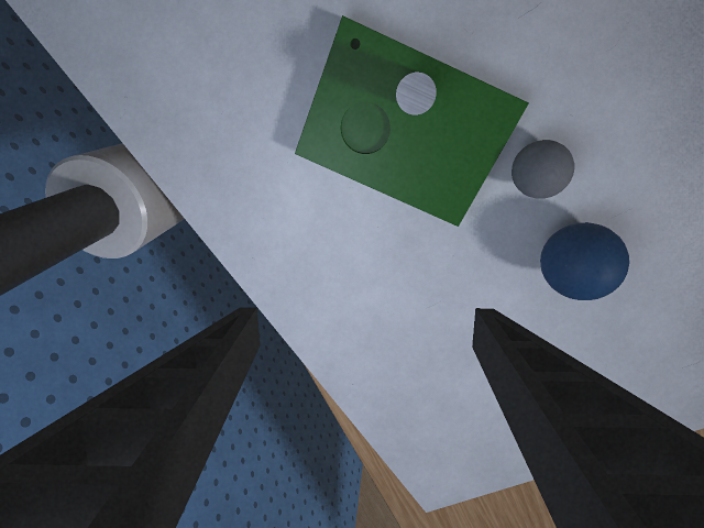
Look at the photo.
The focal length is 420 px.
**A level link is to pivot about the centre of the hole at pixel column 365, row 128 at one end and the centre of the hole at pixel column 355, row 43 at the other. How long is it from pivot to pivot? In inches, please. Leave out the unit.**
2.1

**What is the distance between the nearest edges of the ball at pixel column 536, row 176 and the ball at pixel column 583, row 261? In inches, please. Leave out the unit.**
1.0

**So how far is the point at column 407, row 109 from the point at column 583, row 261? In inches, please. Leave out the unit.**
6.1

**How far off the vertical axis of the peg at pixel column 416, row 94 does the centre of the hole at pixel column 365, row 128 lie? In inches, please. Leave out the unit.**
1.6

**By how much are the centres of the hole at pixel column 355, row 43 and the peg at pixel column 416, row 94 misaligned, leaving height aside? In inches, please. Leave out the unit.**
1.9

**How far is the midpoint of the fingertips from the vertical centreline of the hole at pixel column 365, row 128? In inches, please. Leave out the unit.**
1.3

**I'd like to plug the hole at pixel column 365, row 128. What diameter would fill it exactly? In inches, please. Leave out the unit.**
1.4

